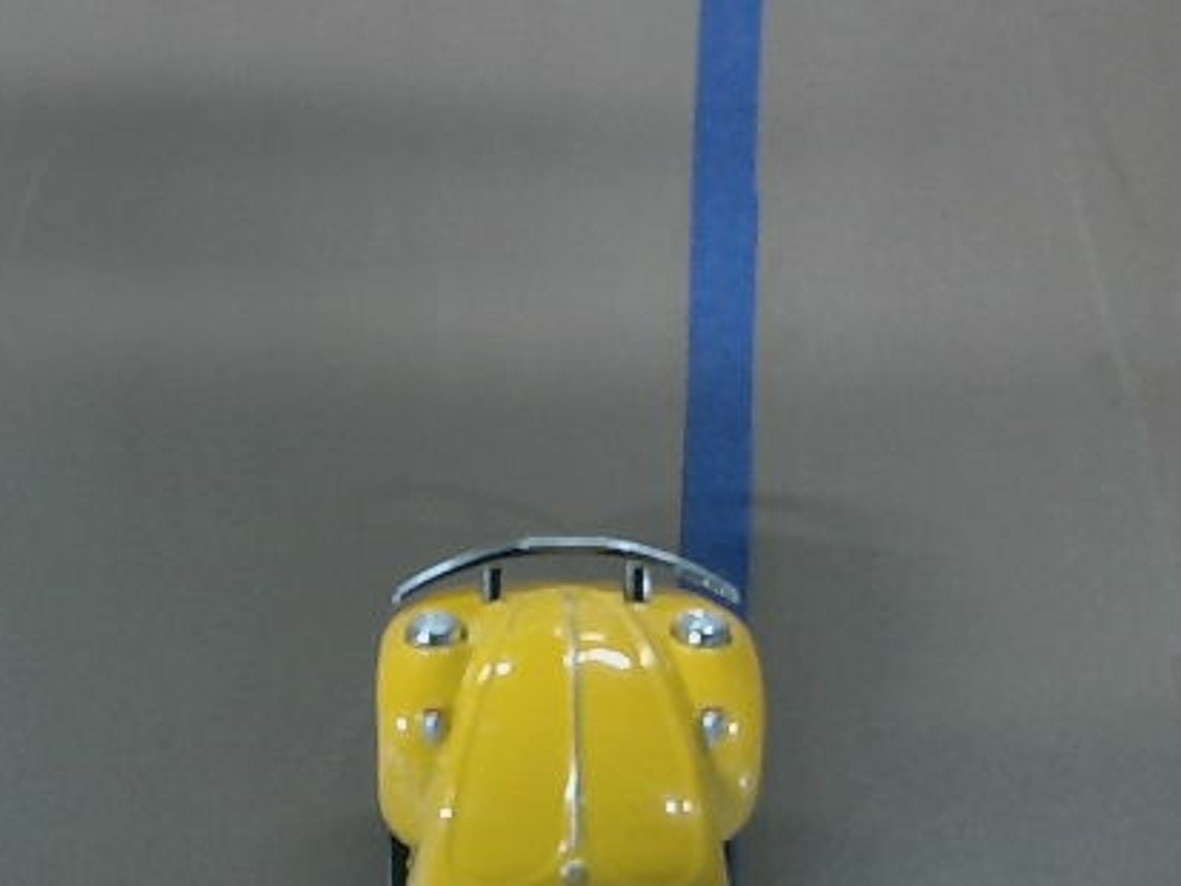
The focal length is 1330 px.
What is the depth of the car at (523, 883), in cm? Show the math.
Actual size ≈ 3.7 cm
Opposite edges: (396, 883), (727, 883)
Size in pixels = 727 - 396 = 331 px
Depth = focal length * actual size / size in pixels = 1330 * 3.7 / 331 = 14.9 cm
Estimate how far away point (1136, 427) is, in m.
0.21
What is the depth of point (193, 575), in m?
0.20
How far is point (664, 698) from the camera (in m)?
0.15
